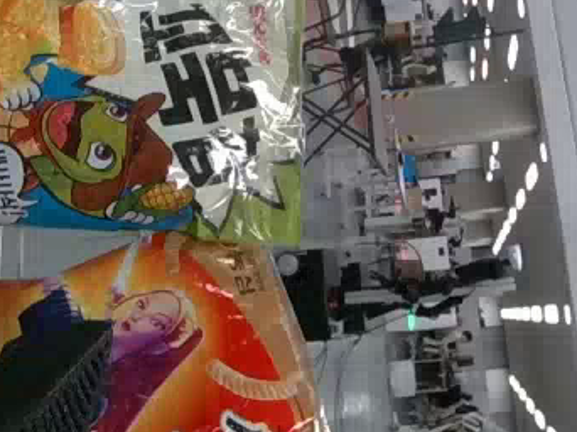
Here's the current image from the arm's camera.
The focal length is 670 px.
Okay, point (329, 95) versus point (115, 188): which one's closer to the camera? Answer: Point (115, 188) is the nearer one.
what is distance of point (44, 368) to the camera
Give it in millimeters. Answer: About 161 mm.
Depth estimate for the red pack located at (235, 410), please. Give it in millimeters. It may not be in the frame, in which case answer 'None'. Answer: Roughly 345 mm from the viewpoint.
